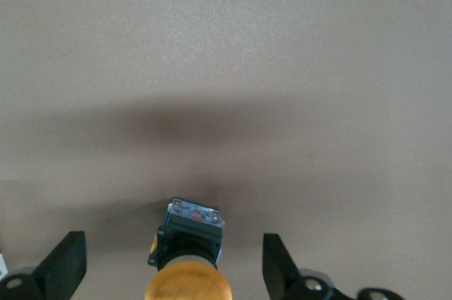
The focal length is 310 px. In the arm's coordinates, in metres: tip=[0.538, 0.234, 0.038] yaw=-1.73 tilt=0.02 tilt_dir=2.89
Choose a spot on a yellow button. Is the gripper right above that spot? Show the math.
Yellow button: pixel (188, 290)
Where the gripper would land: (177, 242)
Error right in the picture ~ 0.006 m
Error up in the picture ~ -0.005 m
Picture right, in the arm's axes = (cos(yaw), sin(yaw)) = (cos(-1.73), sin(-1.73)) = (-0.159, -0.987)
Picture up, in the arm's axes = (-sin(yaw), cos(yaw)) = (0.987, -0.159)
Move = error right * picture right + error up * picture up = 0.006 * (-0.159, -0.987) + (-0.005) * (0.987, -0.159) = (-0.006, -0.005) m
New position = tip + move = (0.538, 0.234) + (-0.006, -0.005) = (0.532, 0.229) m
Distance to move = sqrt((-0.006)**2 + (-0.005)**2) = 0.008 m
Lined up (within 0.02 m)? 0.008 < 0.02, so yes
